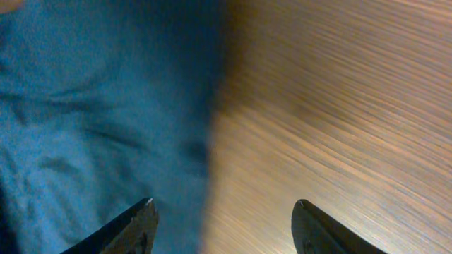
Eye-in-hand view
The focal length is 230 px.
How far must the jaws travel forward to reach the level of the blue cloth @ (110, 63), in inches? Approx. 3.9 inches.
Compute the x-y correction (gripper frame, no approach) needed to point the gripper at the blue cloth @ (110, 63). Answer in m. You'd move 0.084 metres left and 0.044 metres up.
